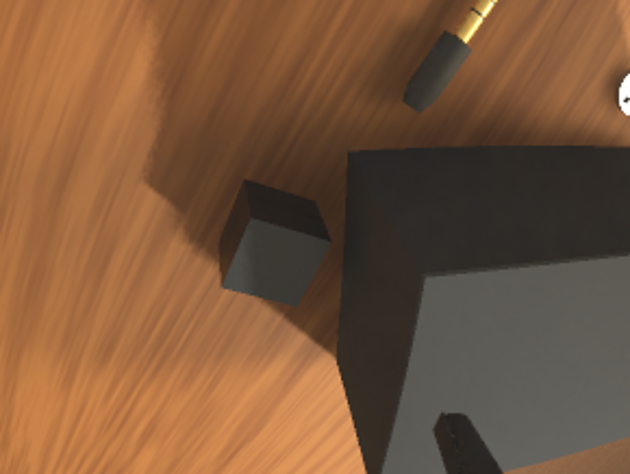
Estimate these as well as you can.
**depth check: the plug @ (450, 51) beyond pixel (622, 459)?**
no

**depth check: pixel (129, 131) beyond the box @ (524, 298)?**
yes

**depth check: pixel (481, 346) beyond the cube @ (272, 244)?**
no

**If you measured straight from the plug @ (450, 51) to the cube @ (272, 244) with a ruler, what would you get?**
about 9.6 cm

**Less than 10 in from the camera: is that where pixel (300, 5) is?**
yes

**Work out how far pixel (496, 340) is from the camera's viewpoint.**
about 15.6 cm

